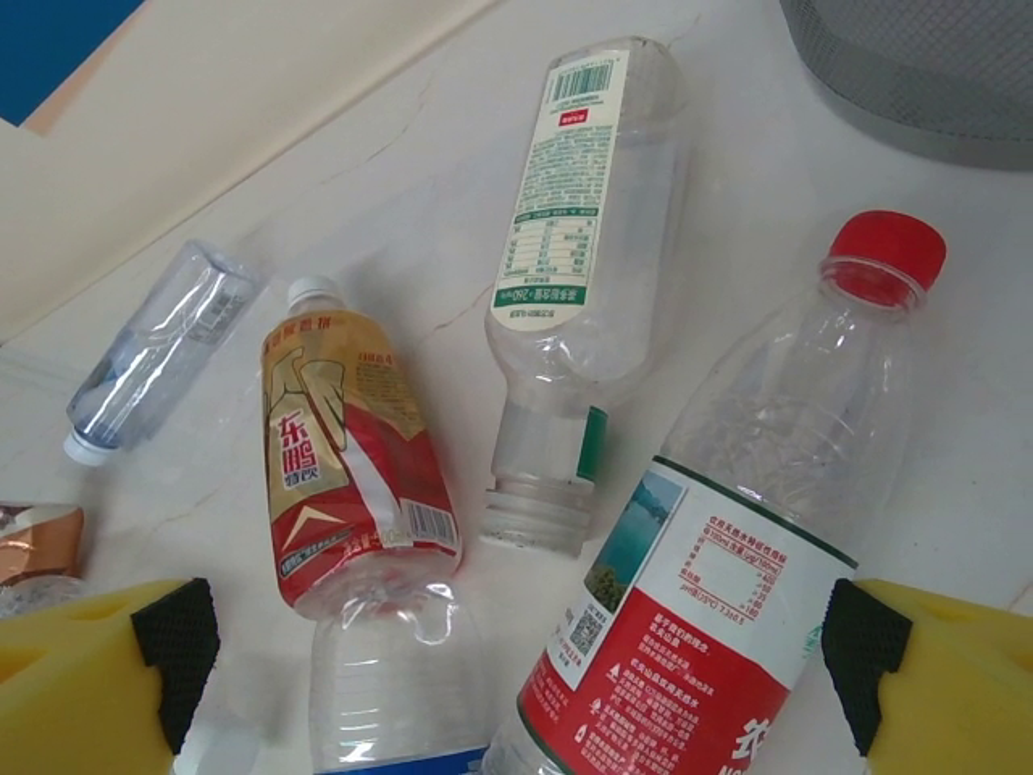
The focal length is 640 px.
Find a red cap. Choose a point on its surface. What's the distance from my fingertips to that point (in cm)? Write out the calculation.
Where the fingertips would meet: at (522, 614), depth ~ 9.4 cm
Red cap: at (898, 241), depth ~ 18.9 cm
Ahead = object depth - fingertip depth = 18.9 - 9.4 = 9.5 cm
Right of the fingertips ~ 11.4 cm
Down from the fingertips ~ -7.7 cm
Distance = sqrt(ahead**2 + right**2 + down**2) = sqrt(9.5**2 + 11.4**2 + (-7.7)**2) = 16.7 cm
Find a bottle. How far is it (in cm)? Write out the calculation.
Pixel: (672, 666)
Edges: (650, 467), (844, 575)
Apparent size = sqrt((844 - 650)**2 + (575 - 467)**2) = 222 px
Actual size ~ 6.2 cm
Distance from the camera = focal length * actual size / apparent size = 640 * 6.2 / 222 = 17.9 cm
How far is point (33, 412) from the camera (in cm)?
62.6
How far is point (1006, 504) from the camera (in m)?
0.187
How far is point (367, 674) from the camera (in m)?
0.235
